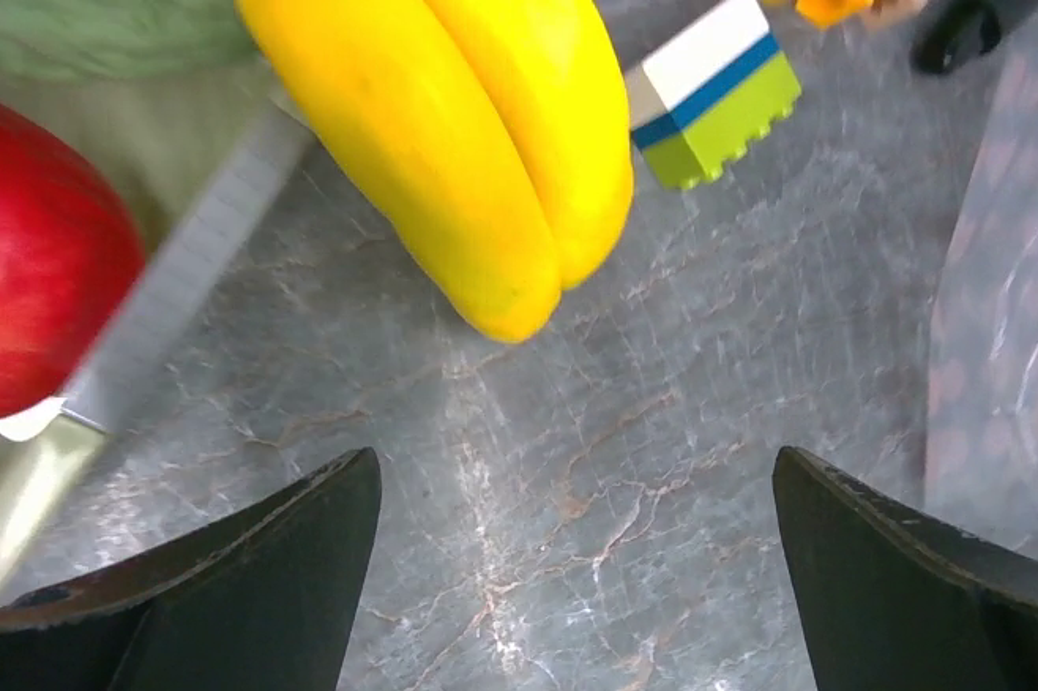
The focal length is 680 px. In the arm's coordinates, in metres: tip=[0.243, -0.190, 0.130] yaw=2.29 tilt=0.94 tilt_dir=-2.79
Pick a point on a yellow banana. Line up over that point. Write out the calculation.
Yellow banana: pixel (459, 93)
Going straight down, the gripper lands at: (437, 423)
Error right in the picture ≈ -0.025 m, ignoring height (the point only appears right of the landing spot because of the viewpoint)
Error up in the picture ≈ 0.078 m
Picture right, in the arm's axes = (cos(yaw), sin(yaw)) = (cos(2.29), sin(2.29)) = (-0.659, 0.752)
Picture up, in the arm's axes = (-sin(yaw), cos(yaw)) = (-0.752, -0.659)
Move = error right × picture right + error up × picture up = -0.025 × (-0.659, 0.752) + 0.078 × (-0.752, -0.659) = (-0.042, -0.070) m
Goal = tip + move = (0.243, -0.190) + (-0.042, -0.070) = (0.201, -0.260) m
Distance to move = √((-0.042)² + (-0.070)²) = 0.082 m
Lined up before the move (within 0.02 m)? 0.082 ≥ 0.02, so no
